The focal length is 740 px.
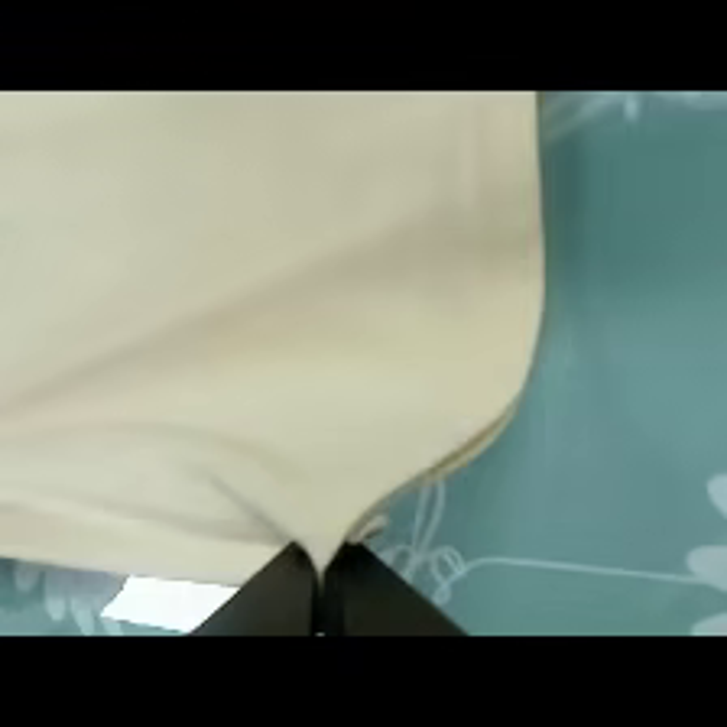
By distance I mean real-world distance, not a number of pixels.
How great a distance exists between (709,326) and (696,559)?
0.063m

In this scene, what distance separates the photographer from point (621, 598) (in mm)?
206

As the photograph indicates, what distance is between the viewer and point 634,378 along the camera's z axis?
0.594 ft

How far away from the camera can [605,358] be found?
0.599ft

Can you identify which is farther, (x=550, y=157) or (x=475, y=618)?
(x=475, y=618)

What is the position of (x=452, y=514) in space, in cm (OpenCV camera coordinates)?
(4.1, 3.3, 22.2)

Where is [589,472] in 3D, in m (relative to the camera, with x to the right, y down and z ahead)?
(0.072, 0.018, 0.197)

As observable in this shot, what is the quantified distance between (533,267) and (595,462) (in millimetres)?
54

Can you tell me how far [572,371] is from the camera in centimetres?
18.8

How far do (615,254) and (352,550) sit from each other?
9.2cm

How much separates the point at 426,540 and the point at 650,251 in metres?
0.107

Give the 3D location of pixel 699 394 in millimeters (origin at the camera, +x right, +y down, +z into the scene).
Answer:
(90, -2, 175)

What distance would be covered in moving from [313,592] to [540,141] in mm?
115

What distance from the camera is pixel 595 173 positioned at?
0.542 ft

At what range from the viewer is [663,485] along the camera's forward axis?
0.188 metres

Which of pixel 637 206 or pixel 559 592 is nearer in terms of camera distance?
pixel 637 206

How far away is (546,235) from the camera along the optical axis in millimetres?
179

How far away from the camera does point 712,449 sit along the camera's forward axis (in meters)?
0.179

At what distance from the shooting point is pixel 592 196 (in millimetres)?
169

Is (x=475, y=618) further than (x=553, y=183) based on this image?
Yes

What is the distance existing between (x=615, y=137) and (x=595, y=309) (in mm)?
39
